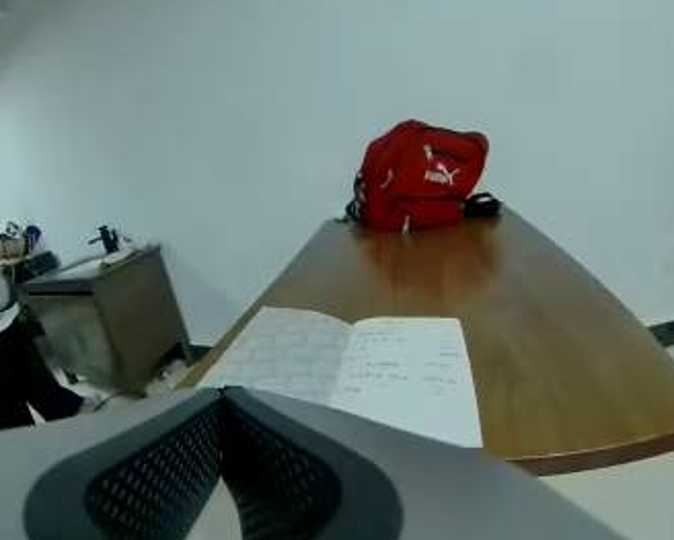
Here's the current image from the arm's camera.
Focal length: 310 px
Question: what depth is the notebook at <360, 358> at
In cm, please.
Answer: Its depth is about 40.3 cm.

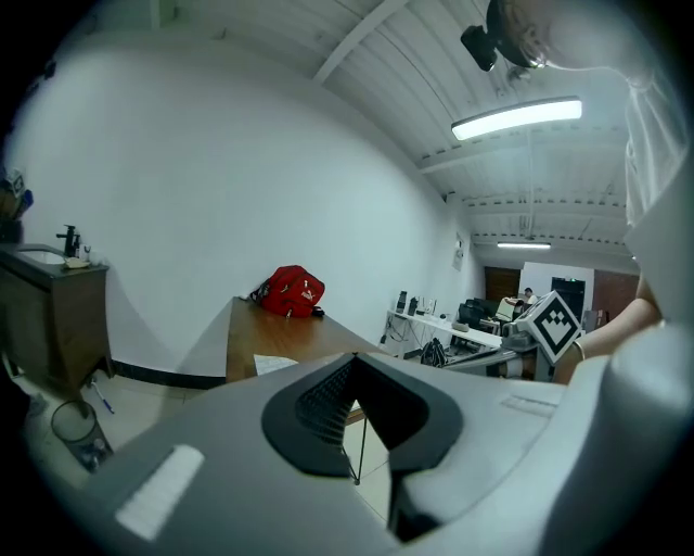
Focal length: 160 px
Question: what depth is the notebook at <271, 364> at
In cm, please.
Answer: Its depth is about 35.8 cm.

